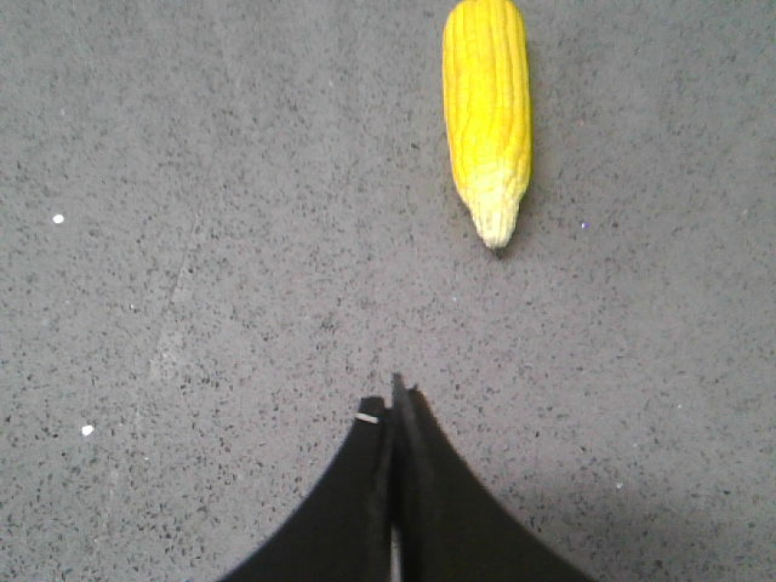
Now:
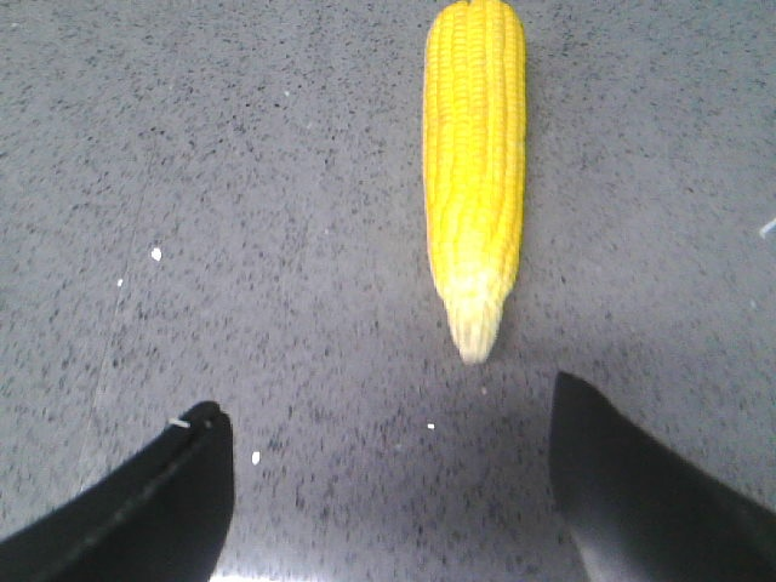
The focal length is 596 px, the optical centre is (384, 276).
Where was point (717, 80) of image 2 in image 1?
[690, 58]
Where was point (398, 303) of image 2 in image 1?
[429, 222]
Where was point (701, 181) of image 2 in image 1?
[686, 126]
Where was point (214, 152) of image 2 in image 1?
[272, 124]
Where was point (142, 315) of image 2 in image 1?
[214, 236]
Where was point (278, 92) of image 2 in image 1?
[323, 83]
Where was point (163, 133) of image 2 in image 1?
[231, 113]
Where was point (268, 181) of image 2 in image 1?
[317, 142]
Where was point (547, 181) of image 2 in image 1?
[551, 132]
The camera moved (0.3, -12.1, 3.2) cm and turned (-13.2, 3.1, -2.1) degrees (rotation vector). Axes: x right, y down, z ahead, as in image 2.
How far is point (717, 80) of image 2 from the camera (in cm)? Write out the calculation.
Match in image 1: (690, 58)
Lens distortion: small
With the camera's turn undone = (690, 58) rotated by (13.2, -3.1, 2.1) degrees = (694, -94)
Disparity in y = -94 - 80 = -174 px
Pixels from centre = -94 - 276 = -370 px
Depth = (focal length * move down - pixels from centre * move ahead) / disparity = (596 * (-12.1) - (-370) * 3.2) / (-174) = (-7211.6 - (-1184)) / (-174) = -6027.6 / (-174) = 34.6 cm
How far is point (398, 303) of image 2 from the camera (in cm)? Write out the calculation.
Match in image 1: (429, 222)
Lens distortion: small
With the camera's turn undone = (429, 222) rotated by (13.2, -3.1, 2.1) degrees = (403, 80)
Disparity in y = 80 - 303 = -223 px
Pixels from centre = 80 - 276 = -196 px
Depth = (focal length * move down - pixels from centre * move ahead) / disparity = (596 * (-12.1) - (-196) * 3.2) / (-223) = (-7211.6 - (-627.2)) / (-223) = -6584.4 / (-223) = 29.5 cm
